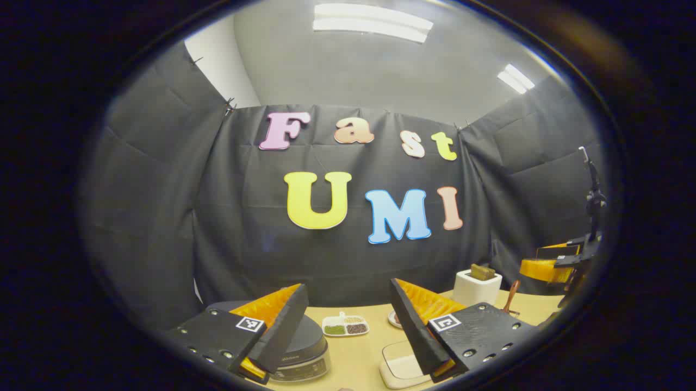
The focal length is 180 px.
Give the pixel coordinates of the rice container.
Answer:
(397, 365)

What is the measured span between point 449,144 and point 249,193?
1529mm

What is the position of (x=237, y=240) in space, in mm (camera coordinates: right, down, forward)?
(-563, 238, 731)

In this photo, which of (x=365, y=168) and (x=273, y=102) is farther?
(x=273, y=102)

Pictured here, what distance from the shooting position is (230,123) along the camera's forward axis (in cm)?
94.0

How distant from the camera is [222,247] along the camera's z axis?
68.7 cm

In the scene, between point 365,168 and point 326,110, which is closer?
point 365,168

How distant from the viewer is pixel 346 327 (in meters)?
0.49

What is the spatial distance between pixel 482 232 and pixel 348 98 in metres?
2.58

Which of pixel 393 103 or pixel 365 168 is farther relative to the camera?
pixel 393 103

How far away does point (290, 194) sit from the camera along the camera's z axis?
0.89 m

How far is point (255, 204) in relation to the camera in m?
0.83

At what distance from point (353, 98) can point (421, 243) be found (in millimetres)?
2441

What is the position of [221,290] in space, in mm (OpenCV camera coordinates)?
(-662, 542, 600)

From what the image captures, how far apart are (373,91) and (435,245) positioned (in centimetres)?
241.8

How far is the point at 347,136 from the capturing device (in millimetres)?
1097

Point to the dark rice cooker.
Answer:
(296, 353)

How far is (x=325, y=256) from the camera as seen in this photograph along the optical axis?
82.2cm

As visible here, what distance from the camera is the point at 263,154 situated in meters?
0.94
